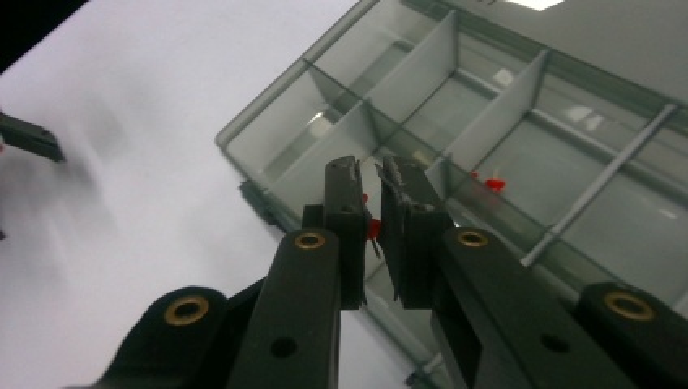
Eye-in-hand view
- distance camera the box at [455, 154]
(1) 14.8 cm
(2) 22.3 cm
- (1) 14.8 cm
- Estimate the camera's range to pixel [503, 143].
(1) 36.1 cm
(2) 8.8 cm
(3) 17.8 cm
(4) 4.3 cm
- (3) 17.8 cm
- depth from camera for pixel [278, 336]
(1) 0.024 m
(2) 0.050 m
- (2) 0.050 m
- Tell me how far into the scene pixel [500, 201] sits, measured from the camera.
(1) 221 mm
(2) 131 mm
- (2) 131 mm
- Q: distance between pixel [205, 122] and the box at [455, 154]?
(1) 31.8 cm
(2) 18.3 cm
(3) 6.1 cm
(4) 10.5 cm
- (2) 18.3 cm
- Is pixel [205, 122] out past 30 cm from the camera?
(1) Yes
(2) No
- (2) No
